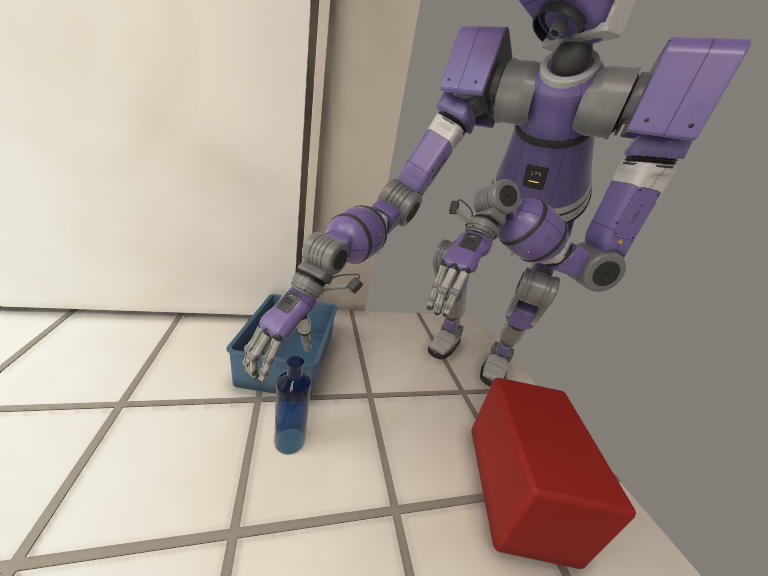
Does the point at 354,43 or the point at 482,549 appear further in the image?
the point at 354,43

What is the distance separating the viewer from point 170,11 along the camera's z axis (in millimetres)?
682

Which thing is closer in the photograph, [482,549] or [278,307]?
[278,307]

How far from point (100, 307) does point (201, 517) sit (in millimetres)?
782

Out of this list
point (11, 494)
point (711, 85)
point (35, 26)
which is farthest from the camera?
point (35, 26)

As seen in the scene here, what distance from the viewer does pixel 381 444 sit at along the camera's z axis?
2.421 ft

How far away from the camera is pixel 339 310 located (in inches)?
49.27

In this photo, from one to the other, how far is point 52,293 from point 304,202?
2.607 ft

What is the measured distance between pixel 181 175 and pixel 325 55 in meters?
0.501

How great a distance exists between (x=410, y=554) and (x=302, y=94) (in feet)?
3.504

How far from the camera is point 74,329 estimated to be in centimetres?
89.4

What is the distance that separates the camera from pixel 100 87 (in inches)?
28.21

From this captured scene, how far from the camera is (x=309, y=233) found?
97.6cm

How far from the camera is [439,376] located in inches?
39.44

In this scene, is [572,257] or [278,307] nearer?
[278,307]

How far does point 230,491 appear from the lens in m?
0.593

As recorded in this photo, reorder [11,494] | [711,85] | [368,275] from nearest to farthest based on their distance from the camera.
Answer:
[711,85], [11,494], [368,275]

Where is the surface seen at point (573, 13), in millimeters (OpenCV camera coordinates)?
(314, -455, 502)

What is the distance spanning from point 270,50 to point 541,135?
0.683m

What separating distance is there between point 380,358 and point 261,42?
93.3 cm

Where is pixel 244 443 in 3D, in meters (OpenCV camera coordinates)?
(-0.315, 0.351, 0.683)

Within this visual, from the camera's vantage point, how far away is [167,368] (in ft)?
2.721

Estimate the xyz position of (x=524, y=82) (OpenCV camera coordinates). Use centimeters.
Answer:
(28.6, -41.9, 61.7)
